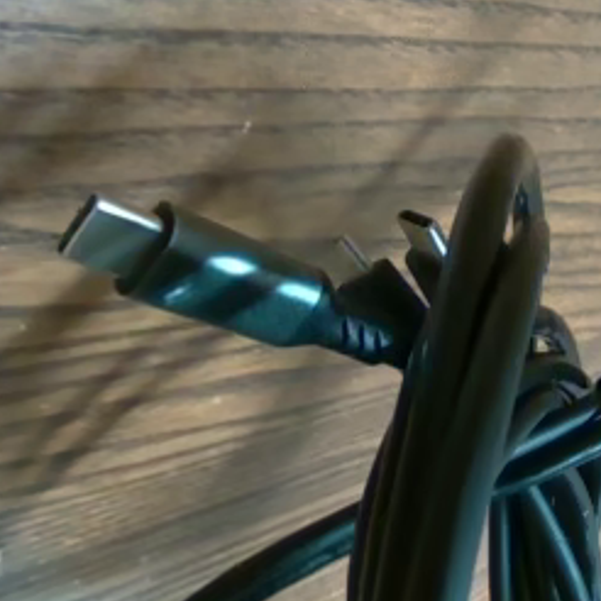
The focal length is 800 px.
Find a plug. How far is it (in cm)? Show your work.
Position in the image: (206, 272)
Endpoints: (223, 328), (255, 241)
Apparent size = √((255 − 223)² + (328 − 241)²) = 93 px
Real size ≈ 1.2 cm
Distance = focal length × real size ÷ apparent size = 800 × 1.2 ÷ 93 = 10.3 cm
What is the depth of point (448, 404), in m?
0.08
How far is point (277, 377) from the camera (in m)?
0.17
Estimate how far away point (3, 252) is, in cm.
11.2
